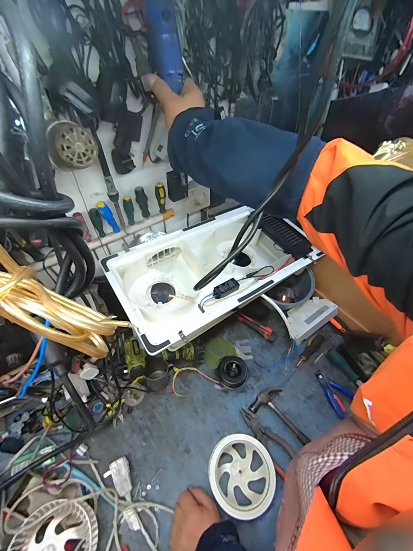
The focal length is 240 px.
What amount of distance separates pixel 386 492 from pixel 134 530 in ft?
1.96

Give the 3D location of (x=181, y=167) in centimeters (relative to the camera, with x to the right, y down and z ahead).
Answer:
(-4.1, -18.3, 40.1)

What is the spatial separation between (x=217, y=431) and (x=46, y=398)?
1.374 feet

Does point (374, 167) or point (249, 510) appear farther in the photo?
point (249, 510)

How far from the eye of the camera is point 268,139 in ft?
1.01

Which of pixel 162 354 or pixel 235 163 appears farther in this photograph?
pixel 162 354

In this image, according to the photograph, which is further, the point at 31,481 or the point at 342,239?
the point at 31,481

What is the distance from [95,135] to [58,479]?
2.574 ft

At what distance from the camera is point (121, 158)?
1.808ft

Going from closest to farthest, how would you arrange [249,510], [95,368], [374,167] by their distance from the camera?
1. [374,167]
2. [249,510]
3. [95,368]

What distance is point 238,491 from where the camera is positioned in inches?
21.30

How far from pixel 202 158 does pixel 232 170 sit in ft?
0.18

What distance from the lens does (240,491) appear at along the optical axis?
0.54 meters

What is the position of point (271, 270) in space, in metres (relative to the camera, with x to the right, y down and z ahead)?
(0.181, -0.014, 0.657)

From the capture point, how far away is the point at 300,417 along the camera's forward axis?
64.8cm

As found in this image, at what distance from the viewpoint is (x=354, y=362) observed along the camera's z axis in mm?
724

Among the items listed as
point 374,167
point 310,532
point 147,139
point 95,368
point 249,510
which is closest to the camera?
point 310,532

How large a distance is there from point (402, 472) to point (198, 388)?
2.004 feet

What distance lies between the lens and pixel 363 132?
133.0 centimetres

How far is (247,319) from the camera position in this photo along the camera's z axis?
83.8 cm

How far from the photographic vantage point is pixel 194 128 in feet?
1.19

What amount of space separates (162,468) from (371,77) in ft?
4.48

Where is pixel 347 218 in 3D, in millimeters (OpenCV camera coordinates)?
(152, -62, 257)
